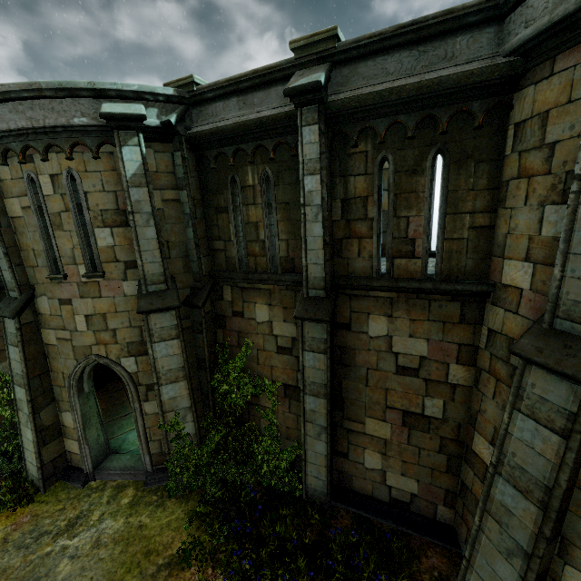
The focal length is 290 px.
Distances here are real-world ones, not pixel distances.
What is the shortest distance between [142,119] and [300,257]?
465 cm

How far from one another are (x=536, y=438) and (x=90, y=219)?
975cm

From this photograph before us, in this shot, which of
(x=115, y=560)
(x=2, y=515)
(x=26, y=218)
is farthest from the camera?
(x=2, y=515)

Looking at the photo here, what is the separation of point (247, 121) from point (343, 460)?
8630 millimetres

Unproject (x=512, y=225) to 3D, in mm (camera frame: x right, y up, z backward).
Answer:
(3743, 1094, -4898)

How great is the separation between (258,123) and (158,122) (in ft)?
8.14

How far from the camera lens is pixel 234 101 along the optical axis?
6.68 metres

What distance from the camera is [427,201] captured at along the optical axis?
18.4ft

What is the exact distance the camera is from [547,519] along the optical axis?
4004 millimetres

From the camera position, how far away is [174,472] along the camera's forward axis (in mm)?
7938

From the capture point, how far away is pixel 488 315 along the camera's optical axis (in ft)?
18.2

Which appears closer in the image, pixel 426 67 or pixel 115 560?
pixel 426 67

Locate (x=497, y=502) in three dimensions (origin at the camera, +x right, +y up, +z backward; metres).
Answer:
(3.34, -3.43, -4.70)

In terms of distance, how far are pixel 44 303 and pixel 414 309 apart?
953 centimetres

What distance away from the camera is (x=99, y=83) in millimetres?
6199

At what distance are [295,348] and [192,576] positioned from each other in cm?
531

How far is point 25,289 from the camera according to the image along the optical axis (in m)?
7.86

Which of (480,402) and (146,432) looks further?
(146,432)

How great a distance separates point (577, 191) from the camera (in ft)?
11.8

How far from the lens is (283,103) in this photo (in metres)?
6.19

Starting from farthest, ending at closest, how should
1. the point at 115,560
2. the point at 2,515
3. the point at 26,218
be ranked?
the point at 2,515
the point at 26,218
the point at 115,560

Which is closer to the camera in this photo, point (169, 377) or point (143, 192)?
point (143, 192)

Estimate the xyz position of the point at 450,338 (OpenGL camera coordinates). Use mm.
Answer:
(3314, -986, -6008)
